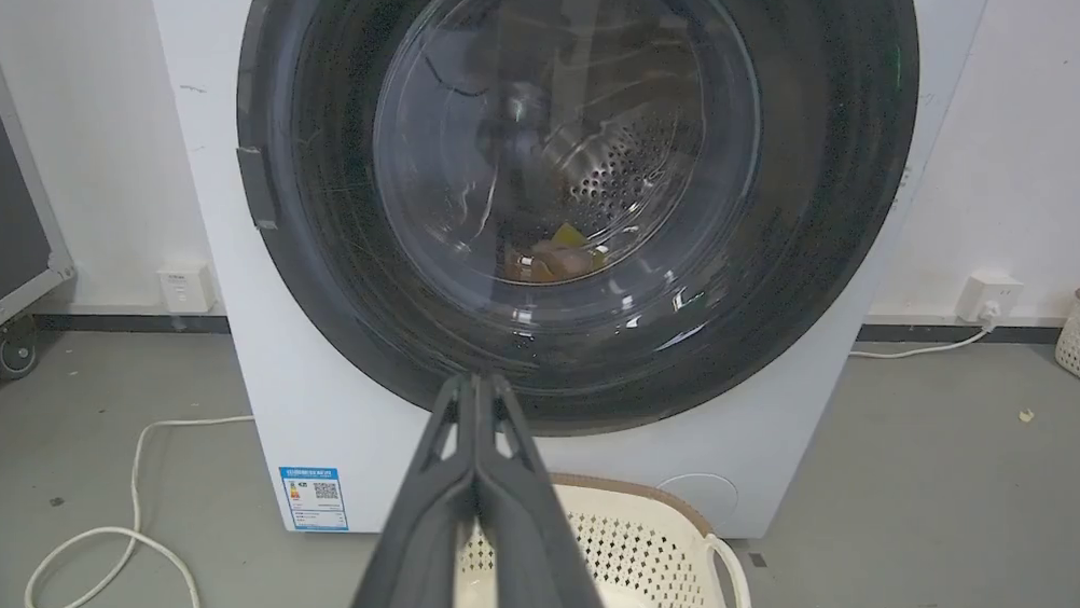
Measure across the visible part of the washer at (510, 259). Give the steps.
Actual span ≈ 59.6 cm
Opposite edges: (215, 259), (886, 259)
Span in the image = 886 - 215 = 671 px
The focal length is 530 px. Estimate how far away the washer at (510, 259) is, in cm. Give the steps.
Distance = focal length × actual span / span in the image = 530 × 59.6 / 671 = 47.1 cm
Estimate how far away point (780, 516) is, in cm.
73.1
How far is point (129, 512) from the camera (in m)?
0.732
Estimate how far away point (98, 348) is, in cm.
110.3
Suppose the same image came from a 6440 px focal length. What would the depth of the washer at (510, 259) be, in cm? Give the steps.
Distance = focal length × actual span / span in the image = 6440 × 59.6 / 671 = 572.0 cm
